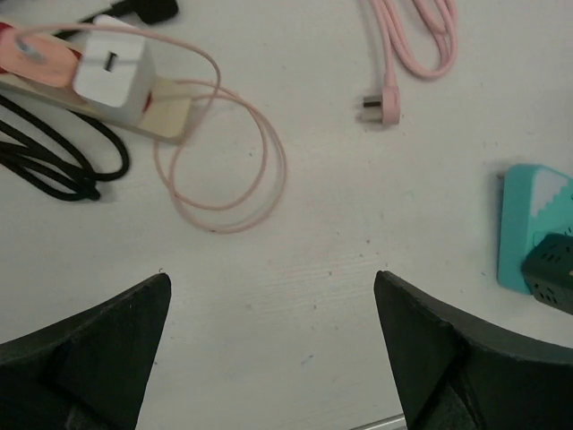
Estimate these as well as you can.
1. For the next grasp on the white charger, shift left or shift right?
left
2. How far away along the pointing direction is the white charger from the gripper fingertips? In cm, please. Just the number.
13.1
